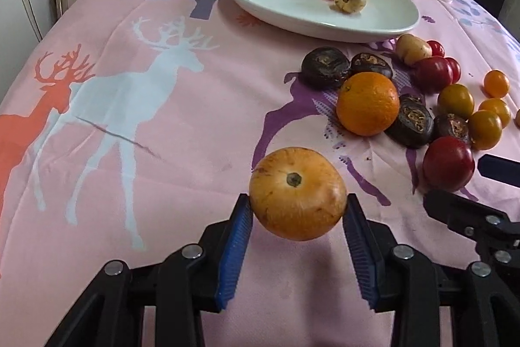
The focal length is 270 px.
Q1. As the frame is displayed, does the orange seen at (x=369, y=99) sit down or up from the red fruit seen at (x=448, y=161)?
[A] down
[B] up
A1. [B] up

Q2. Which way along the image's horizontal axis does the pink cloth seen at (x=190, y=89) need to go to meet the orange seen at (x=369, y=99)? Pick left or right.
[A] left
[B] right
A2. [B] right

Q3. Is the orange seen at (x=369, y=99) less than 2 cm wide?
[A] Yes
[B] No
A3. [B] No

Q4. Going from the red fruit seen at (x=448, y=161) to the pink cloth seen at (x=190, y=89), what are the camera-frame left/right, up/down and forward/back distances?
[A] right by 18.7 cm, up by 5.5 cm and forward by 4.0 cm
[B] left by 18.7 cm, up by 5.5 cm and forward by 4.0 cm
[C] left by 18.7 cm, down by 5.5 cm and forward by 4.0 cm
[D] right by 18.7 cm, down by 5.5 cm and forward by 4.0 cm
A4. [B] left by 18.7 cm, up by 5.5 cm and forward by 4.0 cm

